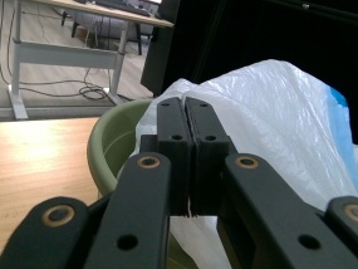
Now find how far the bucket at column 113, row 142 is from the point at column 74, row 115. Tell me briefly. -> About 1.71 m, straight-line.
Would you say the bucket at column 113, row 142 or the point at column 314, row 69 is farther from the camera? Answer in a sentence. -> The point at column 314, row 69 is further away.
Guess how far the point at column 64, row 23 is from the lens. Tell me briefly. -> 3.96 m.
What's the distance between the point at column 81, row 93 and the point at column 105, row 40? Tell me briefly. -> About 1.13 m apart.
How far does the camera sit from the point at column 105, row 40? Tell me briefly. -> About 2.99 m.
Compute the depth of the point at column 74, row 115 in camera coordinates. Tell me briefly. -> Roughly 1.82 m from the viewpoint.
